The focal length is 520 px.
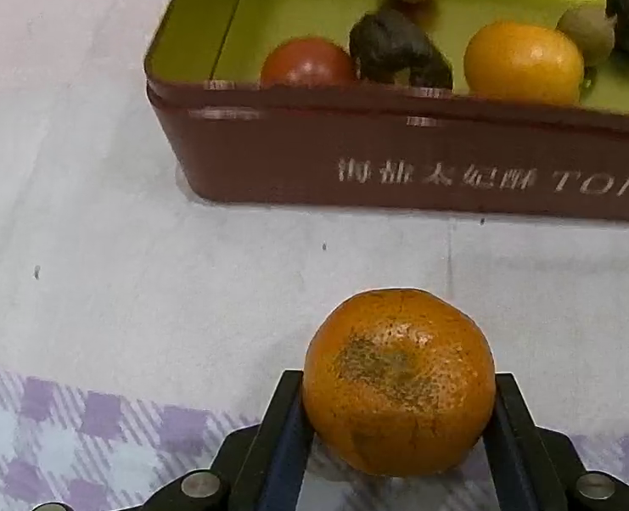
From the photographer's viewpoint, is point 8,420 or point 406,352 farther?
point 8,420

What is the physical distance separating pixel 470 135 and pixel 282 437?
83 millimetres

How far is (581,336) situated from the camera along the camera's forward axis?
5.31 inches

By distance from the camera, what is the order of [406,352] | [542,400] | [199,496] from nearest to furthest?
[199,496]
[406,352]
[542,400]

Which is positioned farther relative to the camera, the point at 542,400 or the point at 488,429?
the point at 542,400

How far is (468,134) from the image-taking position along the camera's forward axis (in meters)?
0.122

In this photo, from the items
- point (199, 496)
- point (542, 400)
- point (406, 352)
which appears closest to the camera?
point (199, 496)

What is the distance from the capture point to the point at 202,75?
0.175 m

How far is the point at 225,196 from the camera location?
0.160 m

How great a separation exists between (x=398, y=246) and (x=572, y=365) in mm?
62

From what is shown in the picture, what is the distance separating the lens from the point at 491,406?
0.328ft

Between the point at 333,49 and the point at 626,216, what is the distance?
0.109 m

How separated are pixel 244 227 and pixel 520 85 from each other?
9.6cm

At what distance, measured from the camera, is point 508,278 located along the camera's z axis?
0.475 feet

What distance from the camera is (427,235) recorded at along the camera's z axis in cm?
15.3

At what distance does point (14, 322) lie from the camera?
0.497 ft

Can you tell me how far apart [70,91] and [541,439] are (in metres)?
0.208

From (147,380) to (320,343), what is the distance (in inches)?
2.47

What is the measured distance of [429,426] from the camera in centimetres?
9.4

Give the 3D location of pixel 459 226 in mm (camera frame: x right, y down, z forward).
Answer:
(44, -9, 153)

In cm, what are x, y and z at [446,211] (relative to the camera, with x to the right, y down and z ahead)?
(4.0, -1.3, 15.6)

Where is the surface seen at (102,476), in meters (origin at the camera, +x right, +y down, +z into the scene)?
(-0.062, 0.061, 0.129)

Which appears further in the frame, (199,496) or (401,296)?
(401,296)
